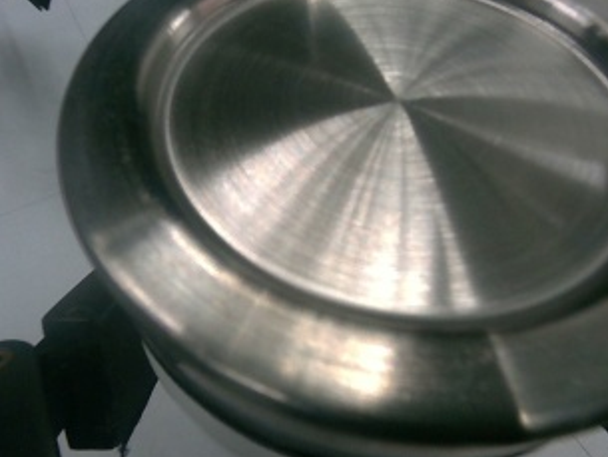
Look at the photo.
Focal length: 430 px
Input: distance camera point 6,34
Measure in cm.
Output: 30.5 centimeters
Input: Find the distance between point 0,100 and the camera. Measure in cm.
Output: 26.6 centimeters
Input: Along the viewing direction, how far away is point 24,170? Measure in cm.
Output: 23.4 centimeters
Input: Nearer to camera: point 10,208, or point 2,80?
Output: point 10,208
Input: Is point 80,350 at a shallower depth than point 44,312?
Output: yes
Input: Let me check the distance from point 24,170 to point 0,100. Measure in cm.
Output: 6.7 centimeters
